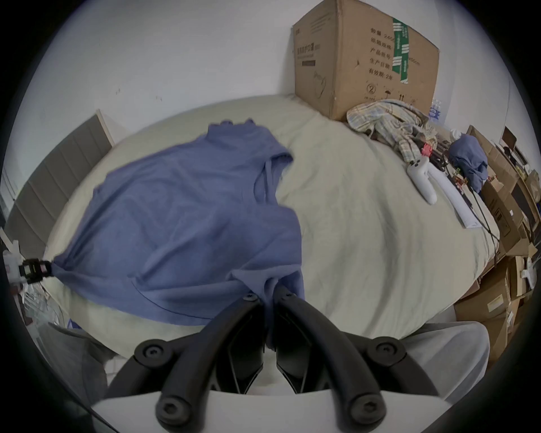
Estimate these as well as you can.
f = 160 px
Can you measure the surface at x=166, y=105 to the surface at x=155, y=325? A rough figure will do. Straight-line distance, the surface at x=166, y=105 to the surface at x=155, y=325: 125 cm.
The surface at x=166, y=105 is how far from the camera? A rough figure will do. Judging by eye, the surface at x=166, y=105 is 77 cm from the camera.
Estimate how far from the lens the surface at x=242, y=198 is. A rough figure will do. From where the picture was taken, the surface at x=242, y=198 is about 24 cm away.
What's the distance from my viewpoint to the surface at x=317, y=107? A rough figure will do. From the lens, the surface at x=317, y=107 is about 57 cm away.
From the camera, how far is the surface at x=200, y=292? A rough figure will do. The distance between the lens and the surface at x=200, y=292 is 14 cm.
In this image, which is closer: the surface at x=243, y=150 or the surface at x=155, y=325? The surface at x=243, y=150 and the surface at x=155, y=325 differ in depth, and the closer of them is the surface at x=155, y=325.
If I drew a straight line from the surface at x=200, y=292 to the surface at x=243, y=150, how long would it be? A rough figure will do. The estimated distance from the surface at x=243, y=150 to the surface at x=200, y=292 is 29 cm.
